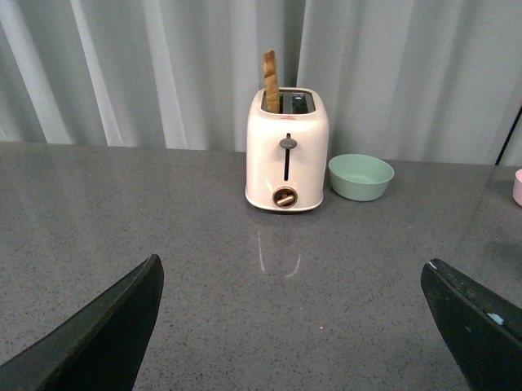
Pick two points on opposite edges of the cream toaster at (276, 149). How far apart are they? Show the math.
Real size ≈ 12.3 cm
Edge pixels: (246, 149), (326, 150)
Size in the image = √((326 − 246)² + (150 − 149)²) = 80 px
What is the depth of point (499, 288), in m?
0.42
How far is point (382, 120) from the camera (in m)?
0.69
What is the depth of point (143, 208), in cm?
57.4
